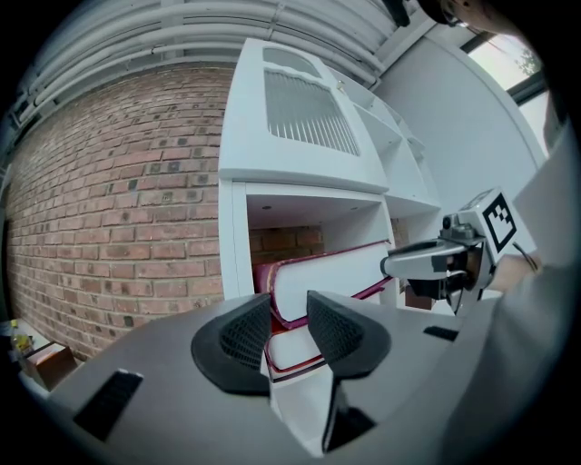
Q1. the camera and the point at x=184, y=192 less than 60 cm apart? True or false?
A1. true

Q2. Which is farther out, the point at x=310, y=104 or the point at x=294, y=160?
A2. the point at x=310, y=104

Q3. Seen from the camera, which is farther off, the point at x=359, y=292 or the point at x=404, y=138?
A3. the point at x=404, y=138

